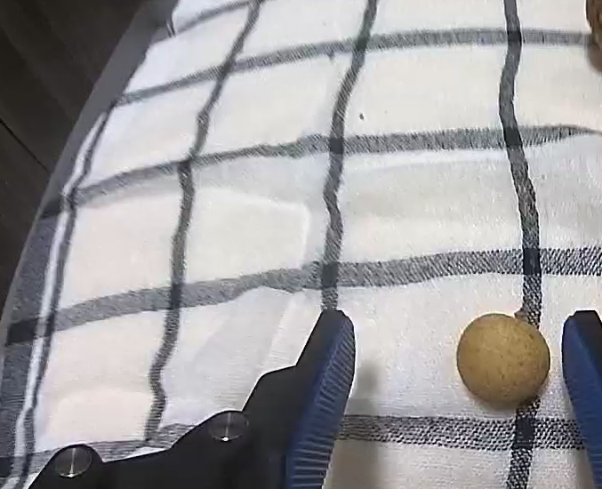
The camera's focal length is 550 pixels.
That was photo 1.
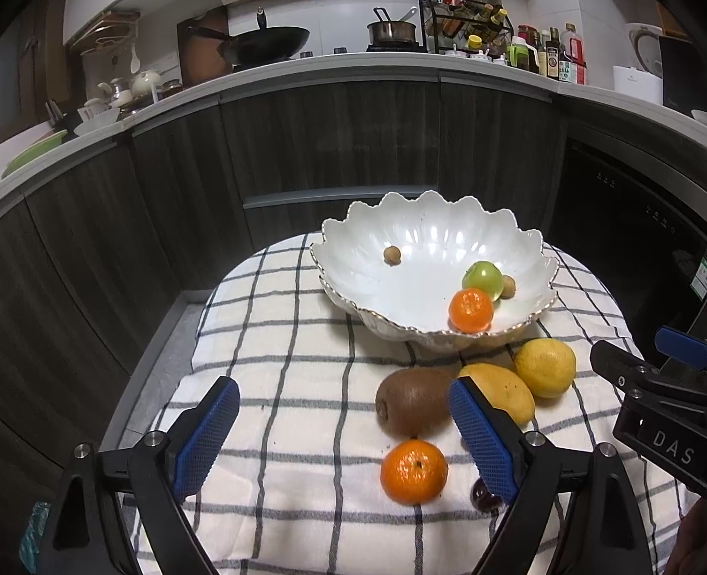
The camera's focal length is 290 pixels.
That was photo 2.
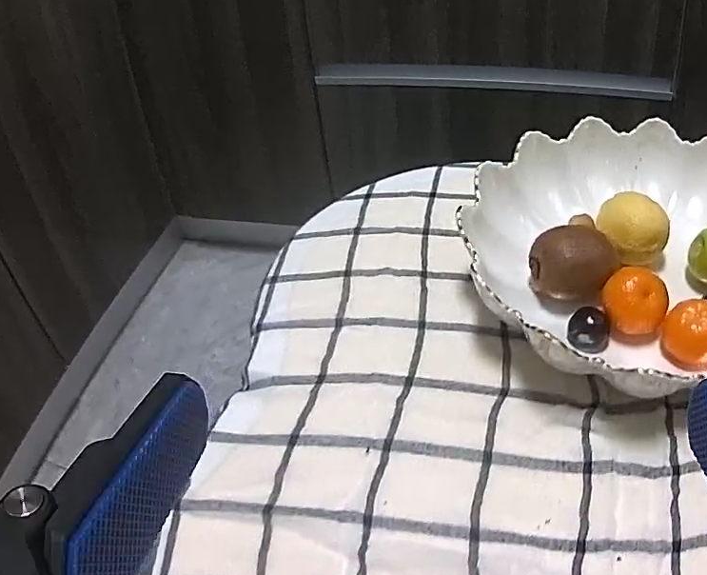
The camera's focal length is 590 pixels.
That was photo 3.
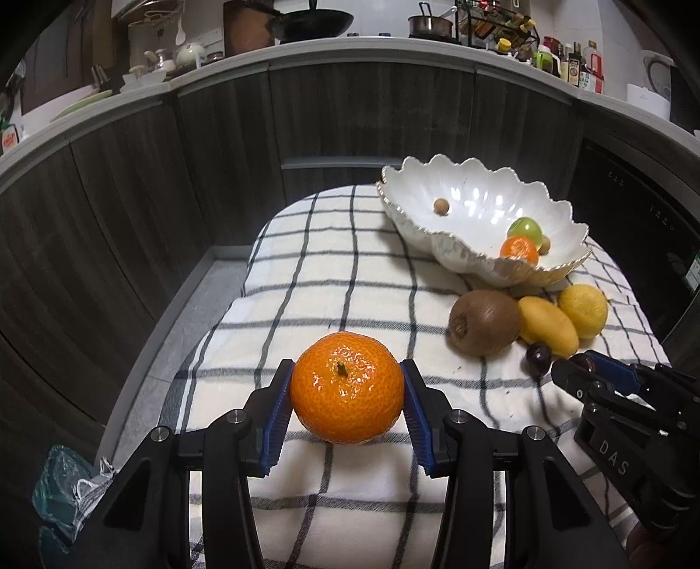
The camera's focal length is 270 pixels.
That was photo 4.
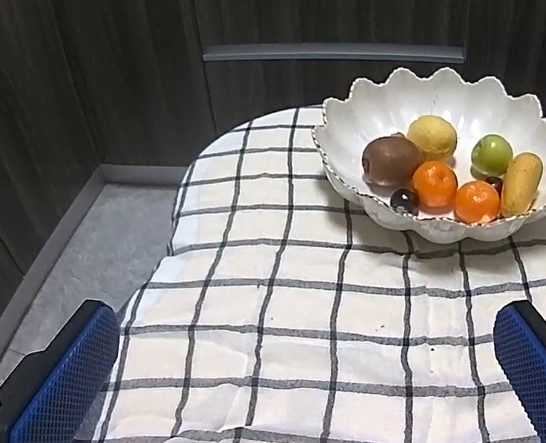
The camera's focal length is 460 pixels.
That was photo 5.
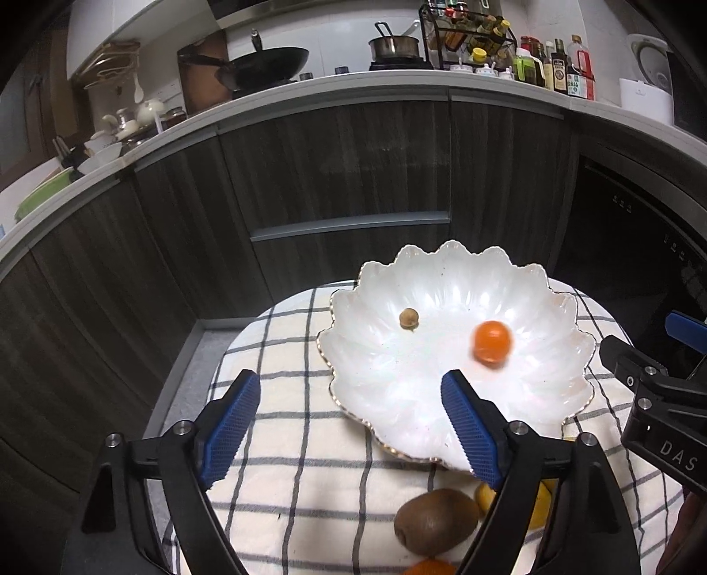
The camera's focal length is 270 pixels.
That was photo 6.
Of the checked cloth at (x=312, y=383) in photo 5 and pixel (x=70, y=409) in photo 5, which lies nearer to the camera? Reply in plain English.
Pixel (x=70, y=409) in photo 5, I think.
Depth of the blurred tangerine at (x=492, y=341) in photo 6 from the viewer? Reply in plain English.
Maybe 246 mm.
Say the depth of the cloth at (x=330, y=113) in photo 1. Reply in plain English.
The depth is 198 mm.
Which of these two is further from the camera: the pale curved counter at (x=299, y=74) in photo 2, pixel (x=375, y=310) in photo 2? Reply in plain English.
The pale curved counter at (x=299, y=74) in photo 2, it's more distant.
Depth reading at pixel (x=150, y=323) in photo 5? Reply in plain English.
Looks like 391 mm.
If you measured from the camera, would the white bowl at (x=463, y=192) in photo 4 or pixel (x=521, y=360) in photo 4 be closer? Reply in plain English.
Pixel (x=521, y=360) in photo 4 sits closer.
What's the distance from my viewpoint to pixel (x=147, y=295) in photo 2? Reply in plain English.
About 833 mm from the camera.
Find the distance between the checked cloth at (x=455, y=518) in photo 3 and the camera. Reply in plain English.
The checked cloth at (x=455, y=518) in photo 3 sits about 314 mm away.
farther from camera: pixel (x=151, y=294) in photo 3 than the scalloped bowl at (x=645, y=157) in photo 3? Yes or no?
yes
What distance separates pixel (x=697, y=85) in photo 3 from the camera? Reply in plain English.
Estimated at 753 mm.
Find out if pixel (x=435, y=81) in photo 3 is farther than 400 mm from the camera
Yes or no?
yes
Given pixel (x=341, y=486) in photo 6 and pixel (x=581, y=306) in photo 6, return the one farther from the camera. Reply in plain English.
Pixel (x=581, y=306) in photo 6, by depth.
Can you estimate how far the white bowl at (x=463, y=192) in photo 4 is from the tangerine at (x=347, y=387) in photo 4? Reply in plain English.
Roughly 408 mm in a straight line.
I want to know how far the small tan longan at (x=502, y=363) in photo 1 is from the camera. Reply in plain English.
Somewhere near 120 mm.
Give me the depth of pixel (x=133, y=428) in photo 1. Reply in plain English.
Roughly 163 mm.
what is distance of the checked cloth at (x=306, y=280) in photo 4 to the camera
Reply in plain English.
The camera is 278 mm from the checked cloth at (x=306, y=280) in photo 4.
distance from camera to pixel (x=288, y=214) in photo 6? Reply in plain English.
Estimated at 727 mm.
